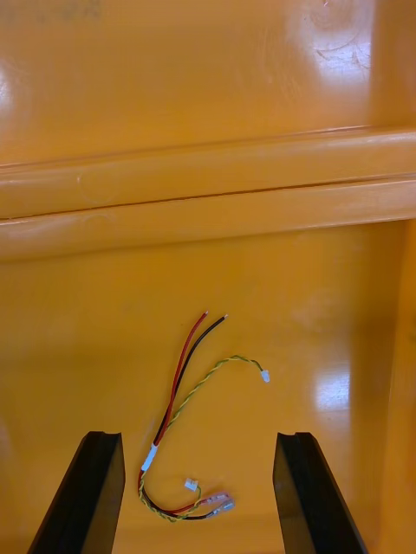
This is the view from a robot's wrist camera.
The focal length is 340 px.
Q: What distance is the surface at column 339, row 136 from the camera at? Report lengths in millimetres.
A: About 117 mm
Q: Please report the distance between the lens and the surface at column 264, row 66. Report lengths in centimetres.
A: About 16.3 cm
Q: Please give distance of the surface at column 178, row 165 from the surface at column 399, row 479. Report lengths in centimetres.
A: About 25.7 cm
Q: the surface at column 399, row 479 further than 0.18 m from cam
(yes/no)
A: Yes
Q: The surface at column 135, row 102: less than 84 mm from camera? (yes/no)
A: No
